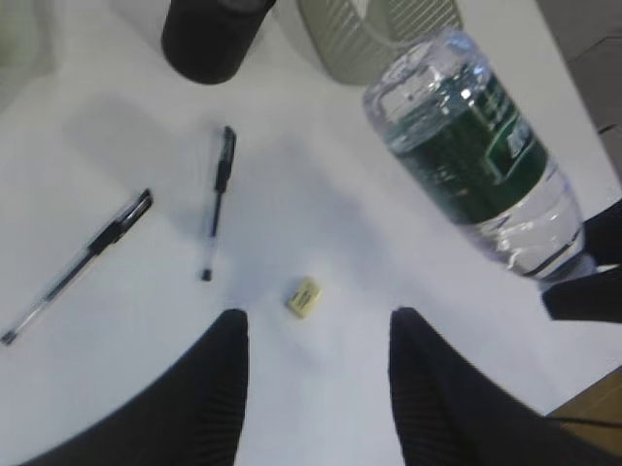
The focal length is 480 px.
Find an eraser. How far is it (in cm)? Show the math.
Pixel: (303, 301)
Opposite edges: (295, 313), (316, 283)
Size in the image = √((316 - 295)² + (313 - 283)²) = 37 px
Actual size ≈ 3.4 cm
Depth = focal length · actual size / size in the image = 480 · 3.4 / 37 = 44.1 cm
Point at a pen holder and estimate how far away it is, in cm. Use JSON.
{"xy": [208, 34], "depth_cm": 41.5}
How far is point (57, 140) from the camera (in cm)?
39.4
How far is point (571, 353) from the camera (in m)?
0.601
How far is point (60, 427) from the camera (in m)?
0.332
